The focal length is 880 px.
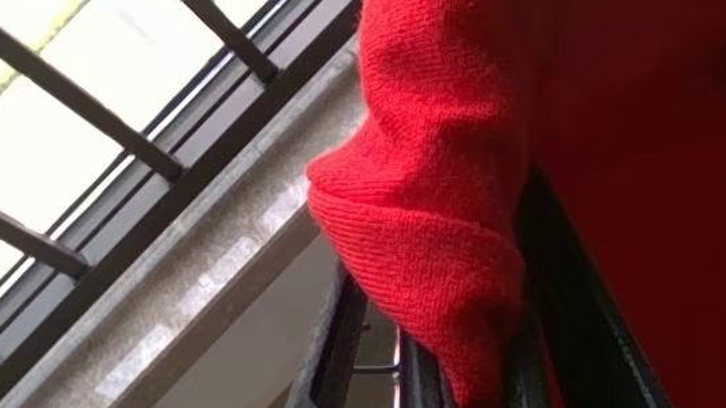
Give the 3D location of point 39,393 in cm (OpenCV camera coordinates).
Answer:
(-32.0, 18.8, 87.3)

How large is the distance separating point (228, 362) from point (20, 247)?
9.24 inches

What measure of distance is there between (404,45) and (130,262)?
30.92 inches

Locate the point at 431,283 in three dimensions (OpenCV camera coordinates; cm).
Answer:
(0.7, 0.8, 8.7)

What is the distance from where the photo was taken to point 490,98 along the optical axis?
91mm

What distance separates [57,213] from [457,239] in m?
0.825

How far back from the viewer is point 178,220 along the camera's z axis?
0.886m

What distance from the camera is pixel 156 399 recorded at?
2.807ft

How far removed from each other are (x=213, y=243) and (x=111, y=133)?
0.152 metres

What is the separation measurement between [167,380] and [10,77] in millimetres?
315

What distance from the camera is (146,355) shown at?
2.729ft

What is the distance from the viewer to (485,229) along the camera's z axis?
0.088m

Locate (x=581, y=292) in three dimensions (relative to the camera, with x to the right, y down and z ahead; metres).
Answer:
(0.025, 0.010, 0.100)

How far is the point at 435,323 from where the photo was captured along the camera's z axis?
86 mm

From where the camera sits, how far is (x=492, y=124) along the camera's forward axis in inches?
3.54

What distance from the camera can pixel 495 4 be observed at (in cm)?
9.2

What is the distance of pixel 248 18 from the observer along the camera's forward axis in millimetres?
861

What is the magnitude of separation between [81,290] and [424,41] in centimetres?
79.5
